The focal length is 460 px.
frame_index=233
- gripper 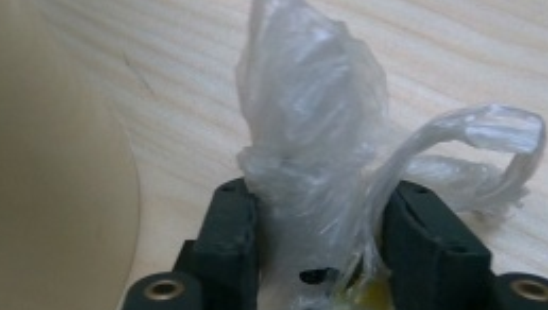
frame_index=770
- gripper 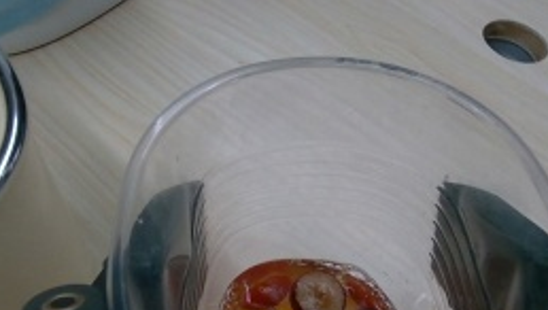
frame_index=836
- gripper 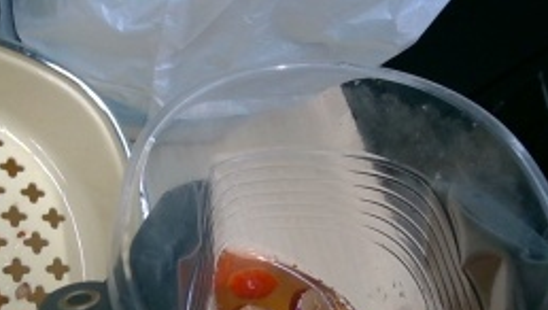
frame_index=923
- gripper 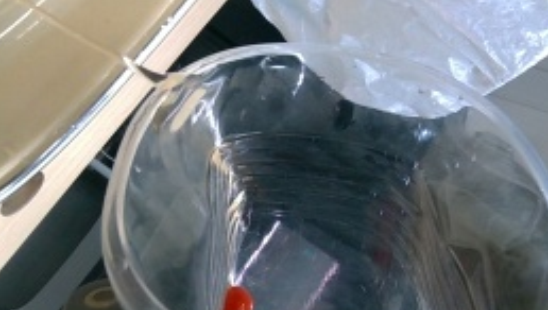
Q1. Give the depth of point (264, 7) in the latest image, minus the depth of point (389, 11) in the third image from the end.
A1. -7.2 cm

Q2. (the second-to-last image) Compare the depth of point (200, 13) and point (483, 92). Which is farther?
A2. Point (483, 92)

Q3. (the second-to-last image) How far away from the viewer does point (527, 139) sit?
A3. Approx. 163.4 cm

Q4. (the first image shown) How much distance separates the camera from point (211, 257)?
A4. Approx. 7.2 cm

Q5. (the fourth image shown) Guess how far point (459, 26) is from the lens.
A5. Approx. 21.0 cm

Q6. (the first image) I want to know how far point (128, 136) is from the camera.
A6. Approx. 15.1 cm

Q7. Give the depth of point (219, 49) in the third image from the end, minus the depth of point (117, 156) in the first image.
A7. 18.7 cm

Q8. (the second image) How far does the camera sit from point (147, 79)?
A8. Approx. 29.6 cm

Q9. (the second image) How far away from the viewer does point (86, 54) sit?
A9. Approx. 30.6 cm

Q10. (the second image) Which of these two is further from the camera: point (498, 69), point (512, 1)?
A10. Point (512, 1)

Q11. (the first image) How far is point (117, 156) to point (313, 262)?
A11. Approx. 6.8 cm

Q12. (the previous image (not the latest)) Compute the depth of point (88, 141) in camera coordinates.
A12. Approx. 16.5 cm

